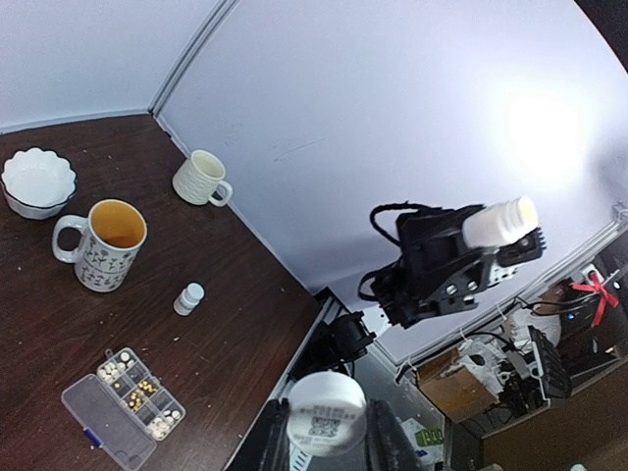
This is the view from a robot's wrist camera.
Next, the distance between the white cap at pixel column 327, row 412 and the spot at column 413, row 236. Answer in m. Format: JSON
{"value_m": 0.218}
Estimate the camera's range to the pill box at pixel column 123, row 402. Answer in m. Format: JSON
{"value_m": 0.345}
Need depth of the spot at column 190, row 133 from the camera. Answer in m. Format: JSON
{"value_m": 0.837}
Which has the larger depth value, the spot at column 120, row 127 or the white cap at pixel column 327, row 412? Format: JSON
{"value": "spot at column 120, row 127"}
